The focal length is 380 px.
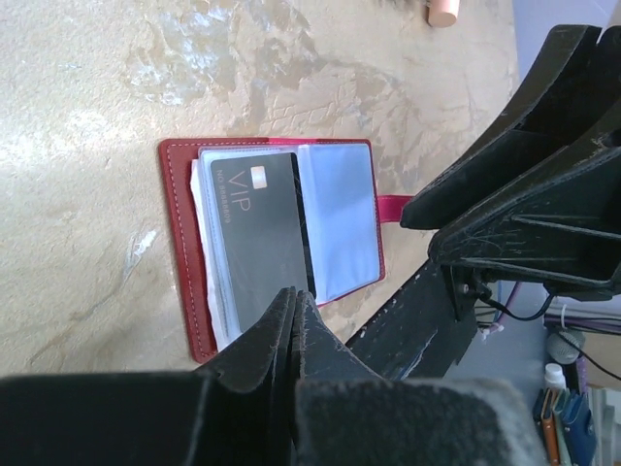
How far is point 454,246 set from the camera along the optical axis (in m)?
0.157

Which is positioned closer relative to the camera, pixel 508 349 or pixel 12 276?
pixel 12 276

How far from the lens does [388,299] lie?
30.3cm

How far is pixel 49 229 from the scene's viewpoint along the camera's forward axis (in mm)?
133

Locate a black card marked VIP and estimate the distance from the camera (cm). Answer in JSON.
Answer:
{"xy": [259, 238], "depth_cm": 19.0}

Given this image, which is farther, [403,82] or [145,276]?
[403,82]

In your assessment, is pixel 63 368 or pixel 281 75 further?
pixel 281 75

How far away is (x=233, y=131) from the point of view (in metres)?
0.190

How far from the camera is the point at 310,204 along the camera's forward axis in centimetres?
21.8

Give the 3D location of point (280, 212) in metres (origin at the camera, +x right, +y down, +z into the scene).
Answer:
(-0.019, -0.013, 0.200)

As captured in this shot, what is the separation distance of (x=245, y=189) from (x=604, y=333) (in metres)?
0.738

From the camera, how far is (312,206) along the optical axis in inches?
8.61

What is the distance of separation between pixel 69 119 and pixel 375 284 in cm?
21.8

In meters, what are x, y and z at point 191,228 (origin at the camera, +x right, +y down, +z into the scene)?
(-0.056, -0.003, 0.168)

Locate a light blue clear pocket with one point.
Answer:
(340, 221)

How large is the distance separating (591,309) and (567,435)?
8.38 inches

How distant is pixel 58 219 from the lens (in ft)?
0.442

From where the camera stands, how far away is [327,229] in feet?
0.752

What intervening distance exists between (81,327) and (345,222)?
153 millimetres
